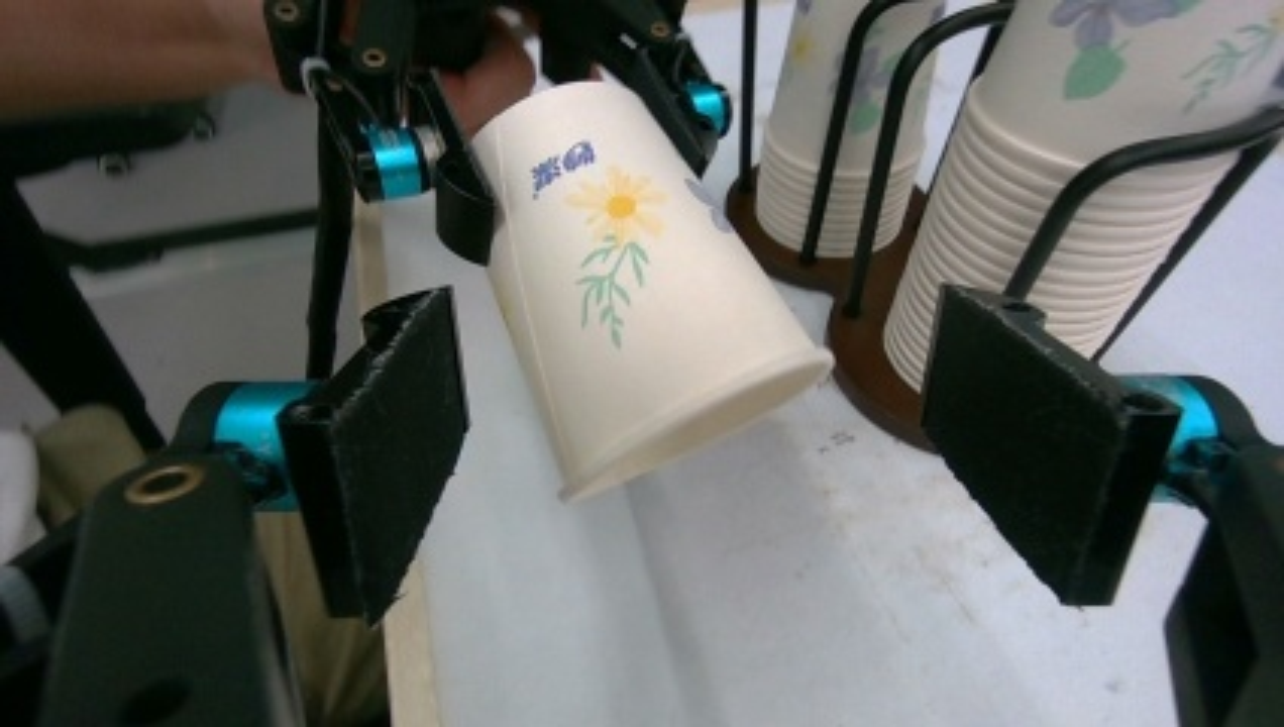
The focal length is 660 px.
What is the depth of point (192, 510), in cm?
6.0
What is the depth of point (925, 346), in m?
0.243
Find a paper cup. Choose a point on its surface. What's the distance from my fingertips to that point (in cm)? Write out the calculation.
Where the fingertips would meet: at (693, 401), depth ≈ 11.2 cm
Paper cup: at (667, 349), depth ≈ 12.1 cm
Forward = object depth − fingertip depth = 12.1 − 11.2 = 0.9 cm
Right of the fingertips ≈ -0.4 cm
Down from the fingertips ≈ -0.9 cm
Straight-line distance = √(forward² + right² + down²) = √(0.9² + (-0.4)² + (-0.9)²) = 1.3 cm
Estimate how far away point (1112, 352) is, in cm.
28.1
